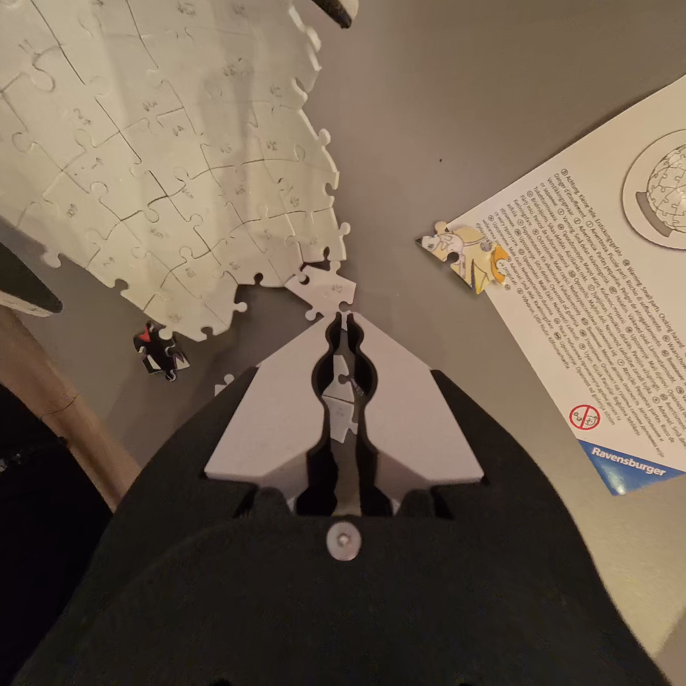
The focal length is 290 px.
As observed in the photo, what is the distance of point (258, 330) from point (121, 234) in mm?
74

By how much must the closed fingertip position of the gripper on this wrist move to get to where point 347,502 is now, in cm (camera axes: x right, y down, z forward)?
(0.2, 10.4, 0.8)

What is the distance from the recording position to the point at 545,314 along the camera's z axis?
0.14 metres

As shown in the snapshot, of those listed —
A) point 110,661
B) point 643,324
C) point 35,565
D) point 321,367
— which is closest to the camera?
point 110,661

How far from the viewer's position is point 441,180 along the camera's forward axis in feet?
0.47

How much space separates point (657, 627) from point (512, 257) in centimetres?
18.2

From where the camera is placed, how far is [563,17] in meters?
0.13

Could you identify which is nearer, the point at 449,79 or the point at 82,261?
the point at 82,261

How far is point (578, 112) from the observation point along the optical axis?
0.426ft

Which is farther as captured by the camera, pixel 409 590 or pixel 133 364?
pixel 133 364

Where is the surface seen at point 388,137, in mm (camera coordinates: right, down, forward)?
(23, -106, 148)

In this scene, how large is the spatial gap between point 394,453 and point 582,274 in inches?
5.12

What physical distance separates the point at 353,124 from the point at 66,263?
206 millimetres

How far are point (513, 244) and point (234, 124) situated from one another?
133 mm

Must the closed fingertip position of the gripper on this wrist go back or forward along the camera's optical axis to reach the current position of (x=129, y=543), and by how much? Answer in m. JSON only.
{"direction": "back", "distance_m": 0.100}

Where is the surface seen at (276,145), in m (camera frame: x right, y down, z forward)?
(-0.029, -0.084, 0.123)

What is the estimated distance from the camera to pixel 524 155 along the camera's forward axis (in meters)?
0.14

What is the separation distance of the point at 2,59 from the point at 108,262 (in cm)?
6.2

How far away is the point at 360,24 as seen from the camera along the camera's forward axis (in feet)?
0.49

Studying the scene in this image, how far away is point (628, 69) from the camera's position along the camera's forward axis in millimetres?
125

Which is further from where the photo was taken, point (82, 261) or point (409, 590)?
point (82, 261)

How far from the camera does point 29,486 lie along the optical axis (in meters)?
0.18

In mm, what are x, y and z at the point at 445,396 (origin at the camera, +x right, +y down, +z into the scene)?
(30, 16, 85)

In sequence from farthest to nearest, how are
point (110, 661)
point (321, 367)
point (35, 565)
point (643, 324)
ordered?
point (35, 565) > point (643, 324) > point (321, 367) > point (110, 661)

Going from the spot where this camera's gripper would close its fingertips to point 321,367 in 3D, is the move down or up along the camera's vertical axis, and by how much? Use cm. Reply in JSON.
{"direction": "down", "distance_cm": 2.3}

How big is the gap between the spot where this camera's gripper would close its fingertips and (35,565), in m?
0.23

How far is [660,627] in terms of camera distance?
0.428 ft
